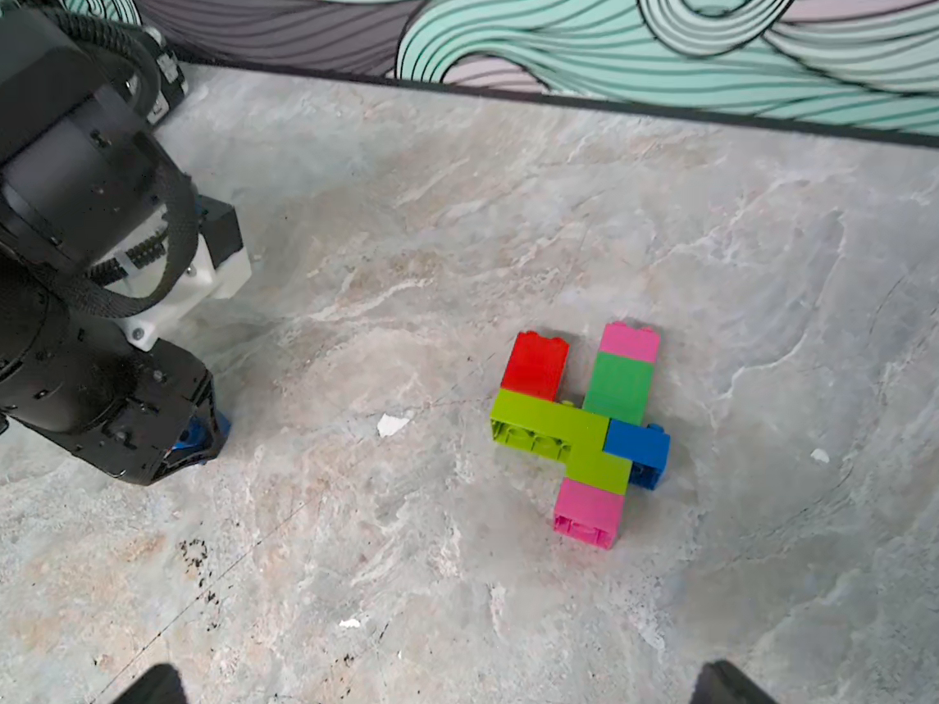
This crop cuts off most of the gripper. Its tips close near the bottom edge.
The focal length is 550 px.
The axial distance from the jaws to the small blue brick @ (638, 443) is 0.194 meters.
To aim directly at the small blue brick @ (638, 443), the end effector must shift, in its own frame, down.
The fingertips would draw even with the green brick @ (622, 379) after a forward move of 0.227 meters.
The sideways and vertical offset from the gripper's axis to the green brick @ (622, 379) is 0.111 meters right and 0.056 meters down.
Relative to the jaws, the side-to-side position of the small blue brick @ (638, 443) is 0.113 meters right.
